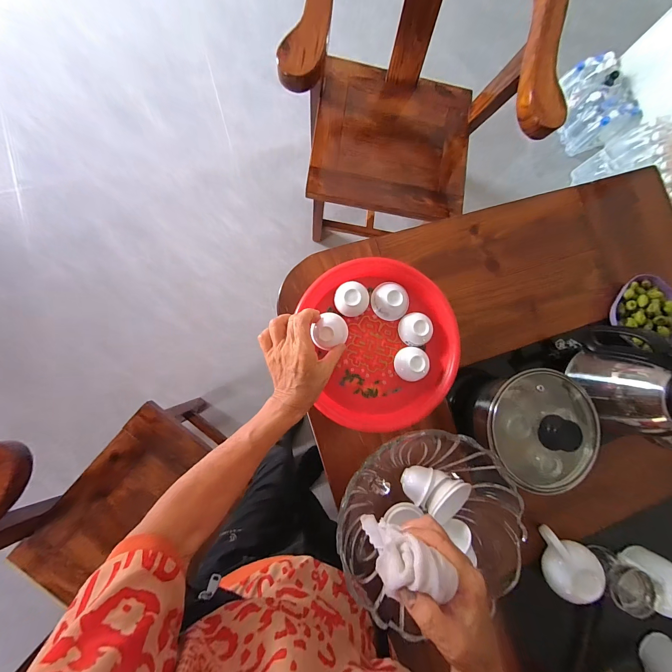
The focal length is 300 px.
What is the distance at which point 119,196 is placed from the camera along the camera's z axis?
1167 millimetres

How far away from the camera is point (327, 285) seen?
0.459 metres

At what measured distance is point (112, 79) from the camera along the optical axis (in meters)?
1.223

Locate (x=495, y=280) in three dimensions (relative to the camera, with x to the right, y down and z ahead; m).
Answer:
(0.273, -0.096, 0.512)

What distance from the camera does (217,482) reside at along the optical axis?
308 mm

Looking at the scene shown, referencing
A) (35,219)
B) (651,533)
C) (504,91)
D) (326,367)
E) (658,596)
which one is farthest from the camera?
(35,219)

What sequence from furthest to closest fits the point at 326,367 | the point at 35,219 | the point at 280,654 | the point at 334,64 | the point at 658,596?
the point at 35,219, the point at 334,64, the point at 658,596, the point at 326,367, the point at 280,654

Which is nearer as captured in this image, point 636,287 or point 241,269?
point 636,287

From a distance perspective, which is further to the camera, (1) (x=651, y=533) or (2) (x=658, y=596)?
(1) (x=651, y=533)

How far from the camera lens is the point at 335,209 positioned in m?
1.236

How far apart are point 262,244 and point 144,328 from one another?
1.816 feet

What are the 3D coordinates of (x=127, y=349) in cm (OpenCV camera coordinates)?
(-77.9, 5.0, 111.9)

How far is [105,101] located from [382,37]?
1.205 metres

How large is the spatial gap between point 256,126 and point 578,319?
4.468ft

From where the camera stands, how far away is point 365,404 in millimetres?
458

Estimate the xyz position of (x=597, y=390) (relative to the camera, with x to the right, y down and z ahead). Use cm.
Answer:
(38.6, 8.1, 44.2)

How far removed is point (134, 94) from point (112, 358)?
3.560 feet

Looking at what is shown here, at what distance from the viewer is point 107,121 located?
1.208 metres

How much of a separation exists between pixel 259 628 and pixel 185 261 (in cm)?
118.5

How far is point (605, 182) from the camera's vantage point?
0.550 m

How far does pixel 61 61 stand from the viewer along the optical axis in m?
1.225

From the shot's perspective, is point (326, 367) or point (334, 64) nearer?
point (326, 367)

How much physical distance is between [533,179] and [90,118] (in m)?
1.940
